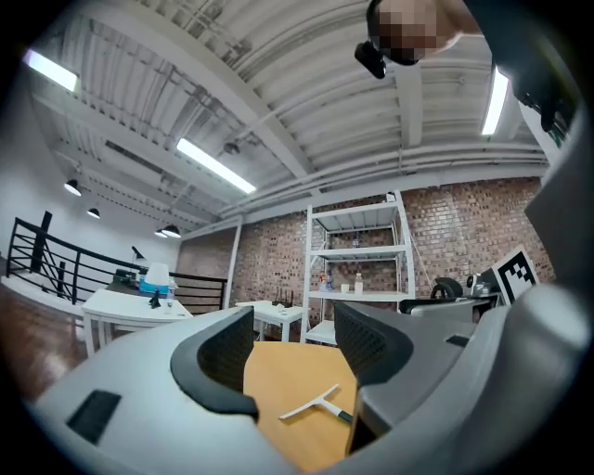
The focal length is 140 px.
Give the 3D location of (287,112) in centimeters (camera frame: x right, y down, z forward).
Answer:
(-11.0, -153.0, 139.8)

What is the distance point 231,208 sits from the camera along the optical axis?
11.001ft

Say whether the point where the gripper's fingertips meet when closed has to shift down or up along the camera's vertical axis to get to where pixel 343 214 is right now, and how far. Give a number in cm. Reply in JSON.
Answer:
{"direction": "up", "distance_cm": 29.0}

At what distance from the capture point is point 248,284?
281.1cm

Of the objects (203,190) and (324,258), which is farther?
(203,190)

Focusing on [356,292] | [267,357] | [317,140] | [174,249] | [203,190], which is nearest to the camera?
[267,357]

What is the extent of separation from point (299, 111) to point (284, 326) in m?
2.46

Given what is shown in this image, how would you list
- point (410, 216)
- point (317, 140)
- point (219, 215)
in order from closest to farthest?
1. point (410, 216)
2. point (317, 140)
3. point (219, 215)

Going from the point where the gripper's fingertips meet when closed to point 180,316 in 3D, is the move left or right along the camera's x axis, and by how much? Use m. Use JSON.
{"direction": "left", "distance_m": 0.876}

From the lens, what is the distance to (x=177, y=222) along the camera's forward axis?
15.153ft

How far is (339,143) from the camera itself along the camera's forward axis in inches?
70.78

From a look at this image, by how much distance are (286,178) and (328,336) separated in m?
2.63

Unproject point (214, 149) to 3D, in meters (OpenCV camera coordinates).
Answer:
(-1.354, -1.442, 1.925)

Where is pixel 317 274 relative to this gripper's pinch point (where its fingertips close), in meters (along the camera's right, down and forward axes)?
(0.325, 0.532, 1.979)

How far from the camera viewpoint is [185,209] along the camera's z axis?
3498 mm

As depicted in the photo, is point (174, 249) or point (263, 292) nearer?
point (263, 292)

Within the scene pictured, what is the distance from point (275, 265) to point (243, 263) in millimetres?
960

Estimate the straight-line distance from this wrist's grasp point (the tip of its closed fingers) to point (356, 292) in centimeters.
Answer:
126.6

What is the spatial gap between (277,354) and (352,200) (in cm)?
218.6

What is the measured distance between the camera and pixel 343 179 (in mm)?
2002

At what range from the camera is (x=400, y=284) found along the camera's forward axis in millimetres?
1398

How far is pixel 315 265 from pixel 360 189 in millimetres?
1437

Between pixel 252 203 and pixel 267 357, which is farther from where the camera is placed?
pixel 252 203

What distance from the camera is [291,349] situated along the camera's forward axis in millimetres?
664

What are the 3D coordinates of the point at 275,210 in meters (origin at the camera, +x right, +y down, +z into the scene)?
(-0.459, -0.571, 3.010)

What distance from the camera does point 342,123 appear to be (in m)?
1.49

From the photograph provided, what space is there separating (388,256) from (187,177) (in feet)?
11.55
